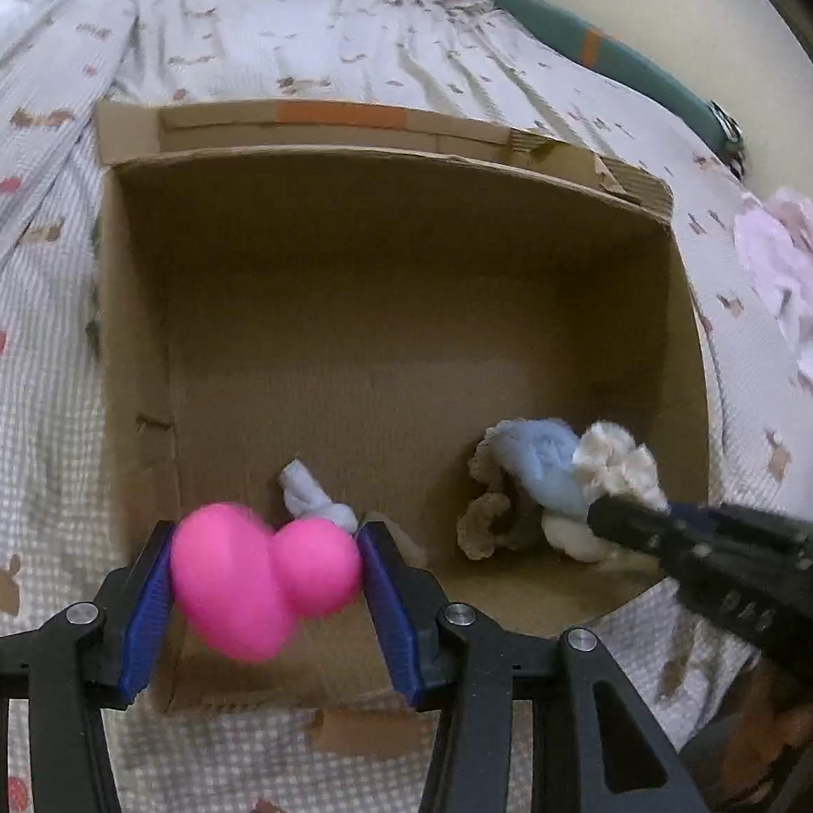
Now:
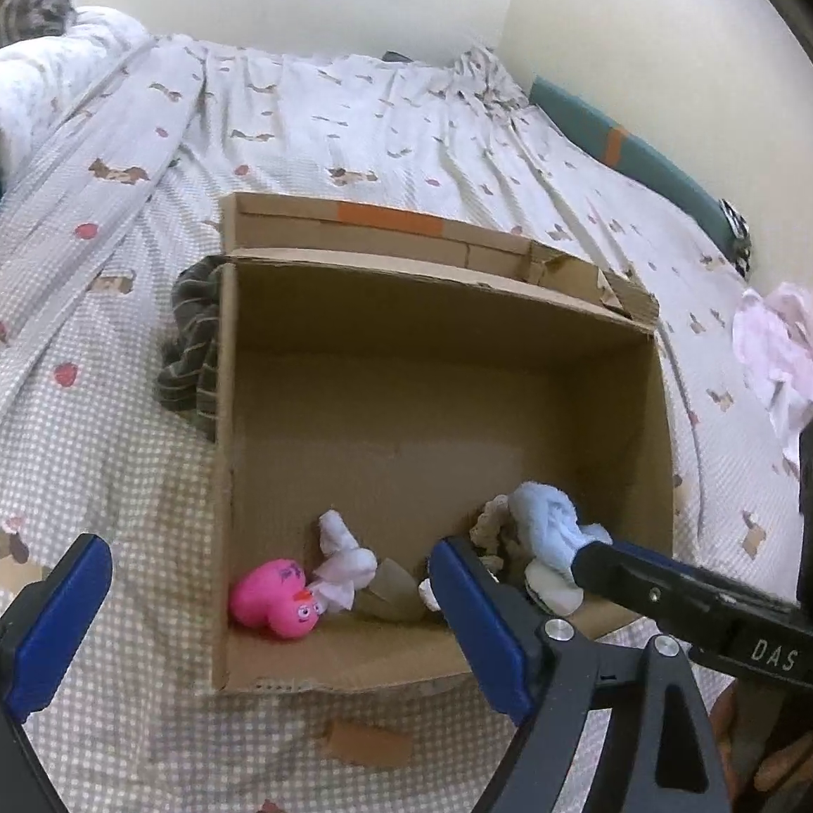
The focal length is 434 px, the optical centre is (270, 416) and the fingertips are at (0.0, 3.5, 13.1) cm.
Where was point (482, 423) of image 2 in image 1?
[477, 337]
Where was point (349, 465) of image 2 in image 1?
[316, 399]
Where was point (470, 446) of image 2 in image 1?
[465, 366]
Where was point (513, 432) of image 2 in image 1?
[515, 346]
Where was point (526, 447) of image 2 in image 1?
[531, 365]
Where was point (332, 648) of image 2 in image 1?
[306, 630]
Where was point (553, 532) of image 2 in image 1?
[553, 472]
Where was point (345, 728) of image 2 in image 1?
[338, 717]
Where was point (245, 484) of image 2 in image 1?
[190, 438]
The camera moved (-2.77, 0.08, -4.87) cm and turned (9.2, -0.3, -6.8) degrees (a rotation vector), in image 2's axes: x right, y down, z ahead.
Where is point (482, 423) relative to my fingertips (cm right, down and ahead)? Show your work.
Match in image 1: (477, 337)
Lens distortion: too large to triangulate
Estimated depth ≈ 28.7 cm
Right of the camera ≈ 15.4 cm
Down from the camera ≈ 0.4 cm
From the fingertips = (right, down, depth) - fingertips = (15.4, 0.4, 28.7) - (0.0, 3.5, 13.1) = (15.4, -3.1, 15.6) cm
Between the fingers? no
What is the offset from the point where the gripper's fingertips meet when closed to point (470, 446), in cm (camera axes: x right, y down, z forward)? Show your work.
Match in image 1: (465, 366)
Lens distortion: too large to triangulate
Estimated depth ≈ 28.2 cm
Right of the camera ≈ 14.1 cm
Down from the camera ≈ 2.1 cm
From the fingertips = (right, down, depth) - fingertips = (14.1, 2.1, 28.2) - (0.0, 3.5, 13.1) = (14.1, -1.4, 15.1) cm
Between the fingers? no
